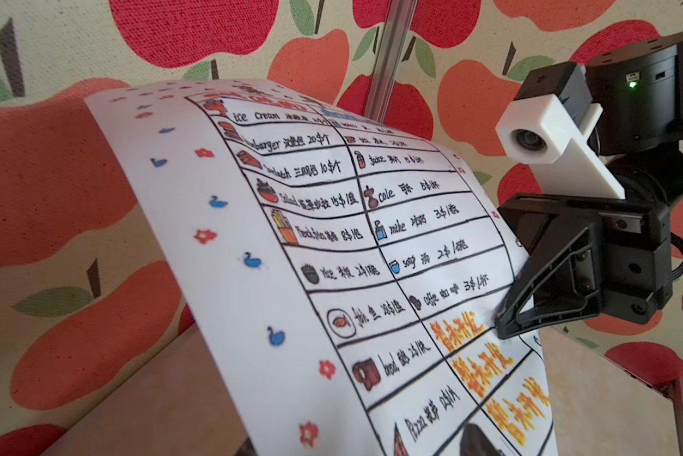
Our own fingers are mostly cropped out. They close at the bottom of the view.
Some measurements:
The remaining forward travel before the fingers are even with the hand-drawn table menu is 7cm.
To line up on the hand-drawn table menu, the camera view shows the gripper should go up.
